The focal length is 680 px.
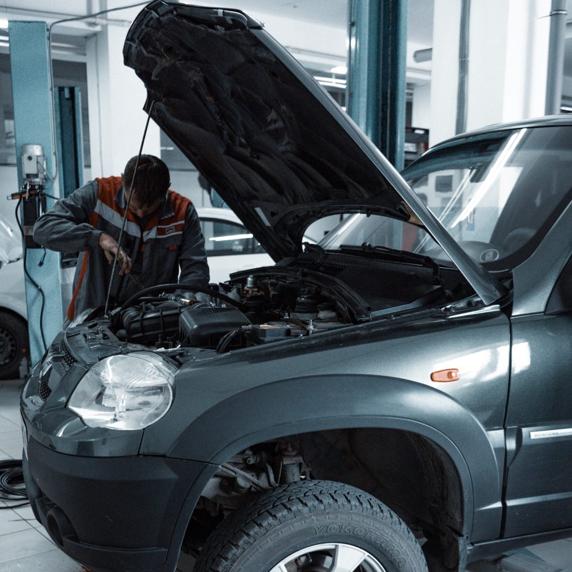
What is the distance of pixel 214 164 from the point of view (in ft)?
10.00

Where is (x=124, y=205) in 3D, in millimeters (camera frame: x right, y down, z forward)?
(-828, -411, 3494)

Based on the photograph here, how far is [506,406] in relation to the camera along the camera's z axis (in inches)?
74.6

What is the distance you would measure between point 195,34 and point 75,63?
12.4 metres

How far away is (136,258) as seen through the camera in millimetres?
3515

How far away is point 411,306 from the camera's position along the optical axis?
213 centimetres

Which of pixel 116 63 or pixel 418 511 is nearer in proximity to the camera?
pixel 418 511

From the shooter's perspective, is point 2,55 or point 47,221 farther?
point 2,55

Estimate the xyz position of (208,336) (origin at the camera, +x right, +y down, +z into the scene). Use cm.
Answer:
(-25, 16, 215)

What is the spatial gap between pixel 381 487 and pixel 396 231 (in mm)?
957

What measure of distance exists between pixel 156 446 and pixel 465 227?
55.0 inches

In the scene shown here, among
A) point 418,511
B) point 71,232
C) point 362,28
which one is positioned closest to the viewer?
point 418,511

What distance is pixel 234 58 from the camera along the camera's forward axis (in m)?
2.17

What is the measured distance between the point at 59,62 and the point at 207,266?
36.9ft

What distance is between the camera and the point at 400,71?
13.8 ft

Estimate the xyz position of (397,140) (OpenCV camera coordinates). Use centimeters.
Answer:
(70, -91, 426)

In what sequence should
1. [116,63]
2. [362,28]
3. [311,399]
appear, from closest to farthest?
1. [311,399]
2. [362,28]
3. [116,63]

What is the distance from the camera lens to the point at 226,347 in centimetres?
201

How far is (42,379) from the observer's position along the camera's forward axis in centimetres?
223

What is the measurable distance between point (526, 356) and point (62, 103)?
20.8ft

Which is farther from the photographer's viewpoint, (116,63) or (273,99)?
(116,63)

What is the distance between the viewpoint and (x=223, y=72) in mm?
2331

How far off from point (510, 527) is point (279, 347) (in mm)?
850
